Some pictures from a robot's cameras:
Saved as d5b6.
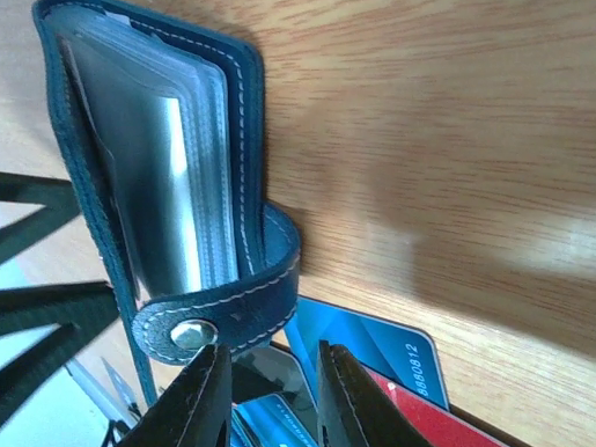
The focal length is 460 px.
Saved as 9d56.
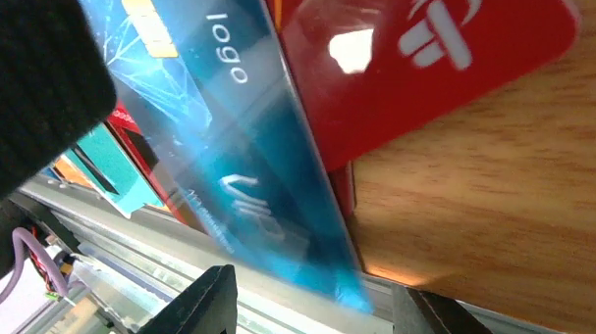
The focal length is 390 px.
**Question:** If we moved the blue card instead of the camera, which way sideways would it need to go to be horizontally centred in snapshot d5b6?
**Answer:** left

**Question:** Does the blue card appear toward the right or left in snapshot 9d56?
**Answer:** left

